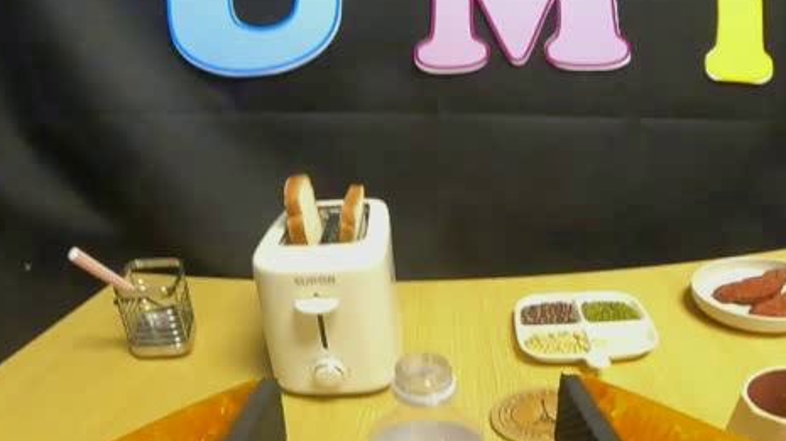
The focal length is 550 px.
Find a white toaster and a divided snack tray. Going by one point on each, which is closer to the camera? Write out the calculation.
White toaster: at (332, 325), depth ≈ 45.4 cm
Divided snack tray: at (572, 333), depth ≈ 57.0 cm
Depths: 45.4 < 57.0
Answer: white toaster
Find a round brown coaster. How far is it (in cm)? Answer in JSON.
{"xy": [526, 409], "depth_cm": 43.6}
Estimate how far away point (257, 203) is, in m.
0.82
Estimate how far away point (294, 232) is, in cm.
52.0
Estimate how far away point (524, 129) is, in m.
0.85
